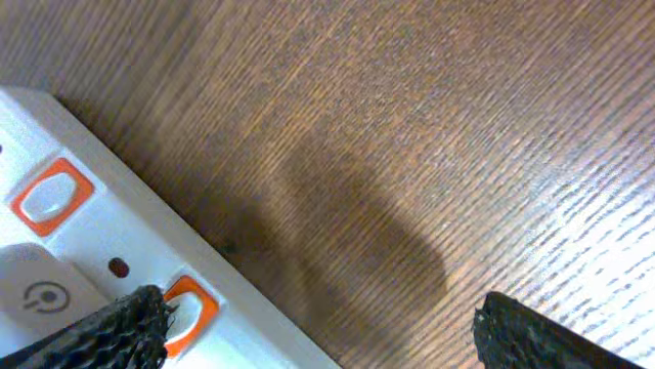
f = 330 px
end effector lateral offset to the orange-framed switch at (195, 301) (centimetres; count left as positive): 3.9
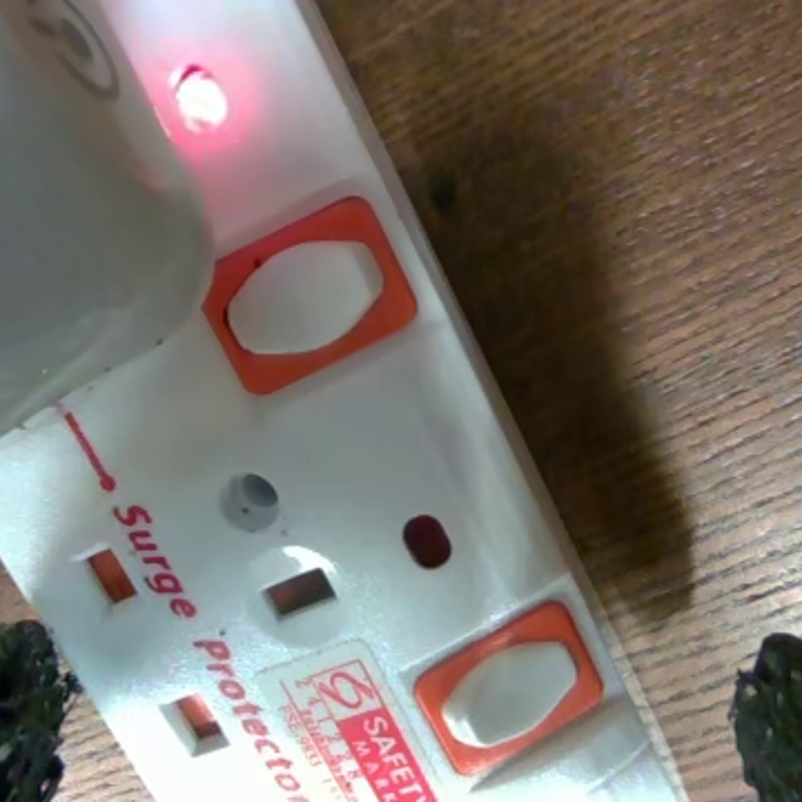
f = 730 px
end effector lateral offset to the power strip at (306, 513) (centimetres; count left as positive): 1.2
